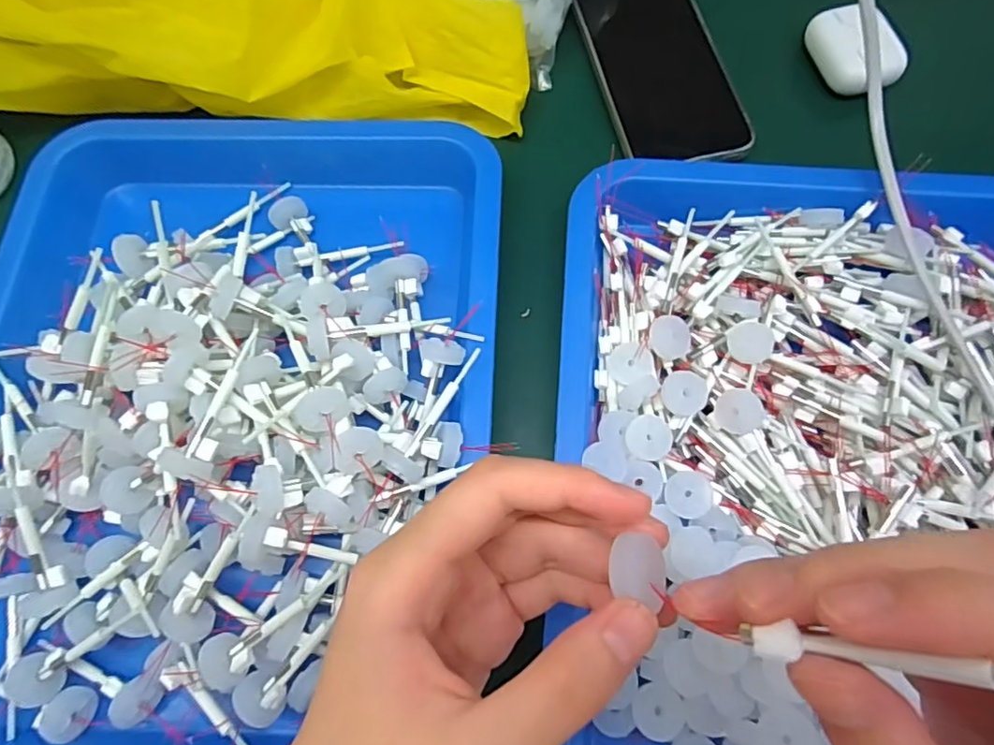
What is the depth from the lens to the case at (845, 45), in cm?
35.6
